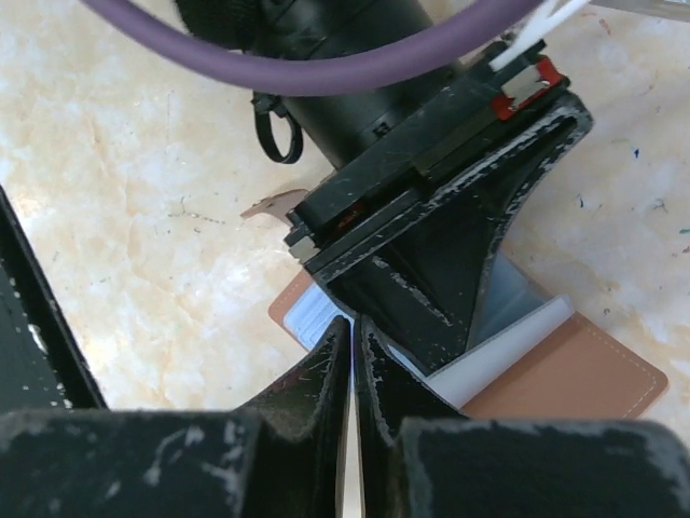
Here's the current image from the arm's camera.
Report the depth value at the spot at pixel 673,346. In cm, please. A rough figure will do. approximately 21 centimetres
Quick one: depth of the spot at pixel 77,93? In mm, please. approximately 262 millimetres
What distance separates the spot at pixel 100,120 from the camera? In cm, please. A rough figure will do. approximately 26 centimetres
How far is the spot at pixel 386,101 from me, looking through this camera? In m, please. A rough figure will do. approximately 0.14 metres
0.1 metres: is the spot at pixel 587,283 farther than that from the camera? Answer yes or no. yes
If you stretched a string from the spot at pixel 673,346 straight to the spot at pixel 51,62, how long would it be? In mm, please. approximately 357 millimetres
